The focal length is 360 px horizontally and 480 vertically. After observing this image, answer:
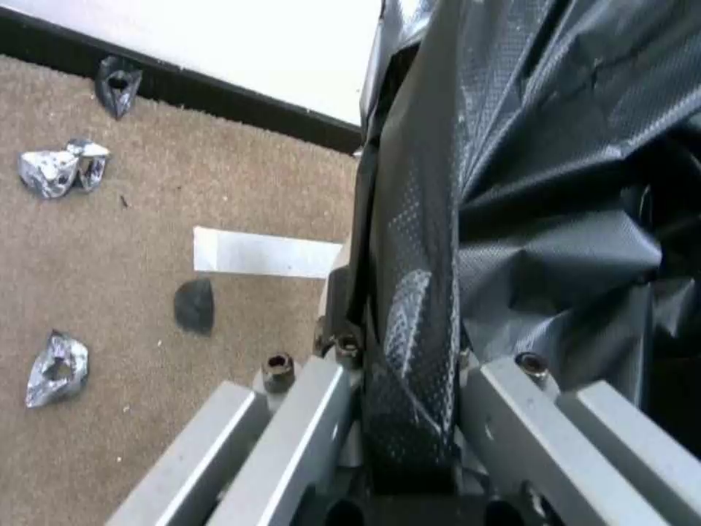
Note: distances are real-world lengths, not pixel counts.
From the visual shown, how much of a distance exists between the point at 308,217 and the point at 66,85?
366 millimetres

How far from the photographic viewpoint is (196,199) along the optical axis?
0.528m

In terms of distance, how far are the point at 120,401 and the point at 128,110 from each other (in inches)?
12.26

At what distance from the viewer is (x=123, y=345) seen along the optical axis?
0.425 metres

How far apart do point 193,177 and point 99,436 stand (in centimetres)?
28.6

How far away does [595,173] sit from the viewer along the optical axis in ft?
0.474

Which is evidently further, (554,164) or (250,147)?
(250,147)

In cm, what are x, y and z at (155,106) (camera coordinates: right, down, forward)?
(-29.7, -18.4, 54.1)

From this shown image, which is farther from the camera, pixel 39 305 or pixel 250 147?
pixel 250 147

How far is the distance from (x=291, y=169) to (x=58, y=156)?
0.325m

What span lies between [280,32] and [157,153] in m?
0.223

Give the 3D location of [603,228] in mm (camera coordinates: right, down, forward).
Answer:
(109, -13, 153)

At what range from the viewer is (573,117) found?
143 mm

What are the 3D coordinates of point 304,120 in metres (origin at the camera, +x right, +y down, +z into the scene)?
(-0.080, -0.193, 0.627)

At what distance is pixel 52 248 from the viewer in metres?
0.418

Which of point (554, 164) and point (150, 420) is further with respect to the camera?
point (150, 420)

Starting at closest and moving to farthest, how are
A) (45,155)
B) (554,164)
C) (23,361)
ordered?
(554,164) < (23,361) < (45,155)

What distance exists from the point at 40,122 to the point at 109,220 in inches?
5.03

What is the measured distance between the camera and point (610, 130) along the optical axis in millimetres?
140

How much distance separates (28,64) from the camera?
46.8cm

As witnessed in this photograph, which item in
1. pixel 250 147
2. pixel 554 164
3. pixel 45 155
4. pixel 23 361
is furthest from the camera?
pixel 250 147

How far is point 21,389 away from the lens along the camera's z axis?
1.206 ft

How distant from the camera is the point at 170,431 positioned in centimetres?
42.2
